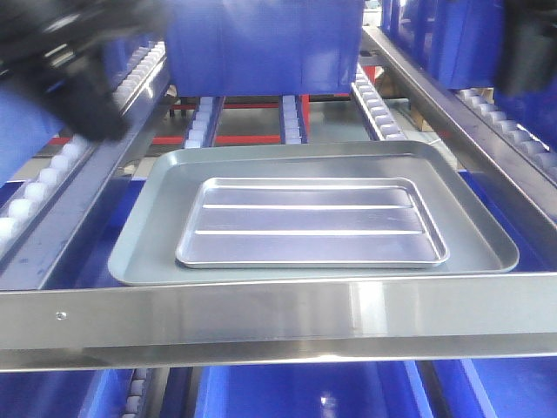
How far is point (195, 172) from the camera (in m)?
0.540
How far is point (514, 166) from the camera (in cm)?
48.9
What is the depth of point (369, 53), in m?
1.171
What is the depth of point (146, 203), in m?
0.457
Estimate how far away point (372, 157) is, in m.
0.548
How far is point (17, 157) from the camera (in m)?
0.542
